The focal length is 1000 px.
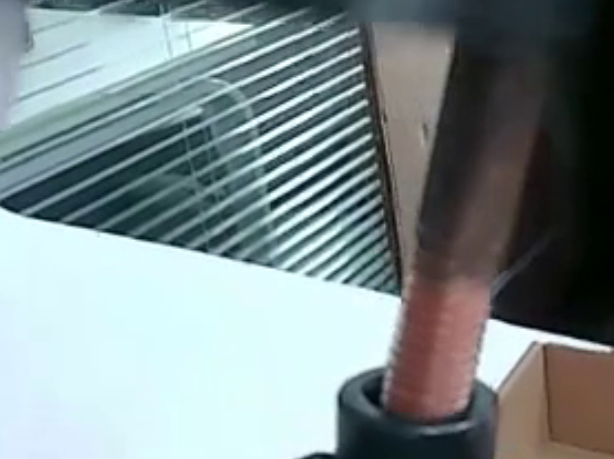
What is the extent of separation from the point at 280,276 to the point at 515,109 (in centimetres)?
51.1

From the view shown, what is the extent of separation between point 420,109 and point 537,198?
0.359 meters

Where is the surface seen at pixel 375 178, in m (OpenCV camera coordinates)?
(0.083, -0.062, 1.221)

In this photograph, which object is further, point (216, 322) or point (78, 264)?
point (78, 264)

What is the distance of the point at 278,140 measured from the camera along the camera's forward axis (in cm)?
109.5

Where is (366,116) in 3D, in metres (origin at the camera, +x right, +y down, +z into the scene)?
(0.071, -0.133, 1.199)

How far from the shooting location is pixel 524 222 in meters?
1.444

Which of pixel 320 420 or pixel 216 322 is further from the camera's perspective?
pixel 216 322

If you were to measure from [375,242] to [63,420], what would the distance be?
76.0 centimetres

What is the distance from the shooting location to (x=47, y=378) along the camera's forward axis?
0.547 metres

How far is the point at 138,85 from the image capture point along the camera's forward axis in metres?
0.960

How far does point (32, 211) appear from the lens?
883 millimetres

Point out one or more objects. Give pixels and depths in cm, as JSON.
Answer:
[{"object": "smooth black cylindrical sleeve", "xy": [415, 453], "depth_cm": 12.3}]

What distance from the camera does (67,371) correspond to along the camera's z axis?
54.9cm

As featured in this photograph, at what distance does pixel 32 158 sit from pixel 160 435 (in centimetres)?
45.7

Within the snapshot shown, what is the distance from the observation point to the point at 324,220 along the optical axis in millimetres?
1160

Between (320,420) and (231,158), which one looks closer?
(320,420)

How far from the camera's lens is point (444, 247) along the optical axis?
12.4 centimetres
